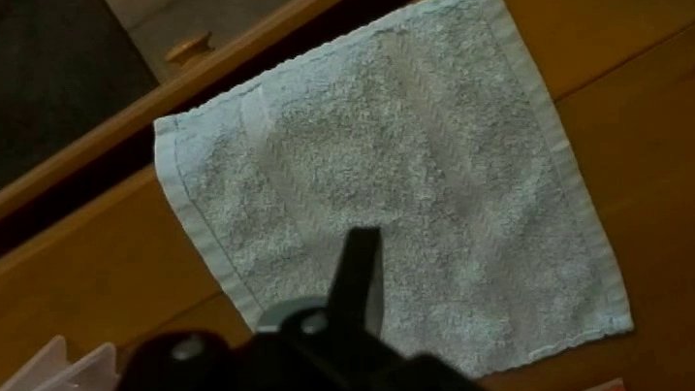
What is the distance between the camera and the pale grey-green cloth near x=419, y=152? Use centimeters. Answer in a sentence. The pale grey-green cloth near x=419, y=152 appears at a camera distance of 40.9 cm.
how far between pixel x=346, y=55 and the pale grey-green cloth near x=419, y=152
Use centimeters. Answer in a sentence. The distance from pixel x=346, y=55 to the pale grey-green cloth near x=419, y=152 is 6.9 cm.
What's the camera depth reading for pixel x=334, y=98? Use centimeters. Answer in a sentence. From the look of it, pixel x=334, y=98 is 40.4 cm from the camera.
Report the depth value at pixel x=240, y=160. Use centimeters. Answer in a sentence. Relative to the camera, pixel x=240, y=160 sits at a depth of 42.6 cm.
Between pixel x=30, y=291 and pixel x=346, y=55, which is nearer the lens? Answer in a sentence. Comparing how far pixel x=346, y=55 and pixel x=30, y=291 are from the camera, the nearer is pixel x=346, y=55.
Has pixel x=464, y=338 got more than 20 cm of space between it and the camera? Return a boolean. True
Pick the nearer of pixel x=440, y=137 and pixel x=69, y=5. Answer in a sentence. Of the two, pixel x=440, y=137 and pixel x=69, y=5, the one nearest the camera is pixel x=440, y=137.
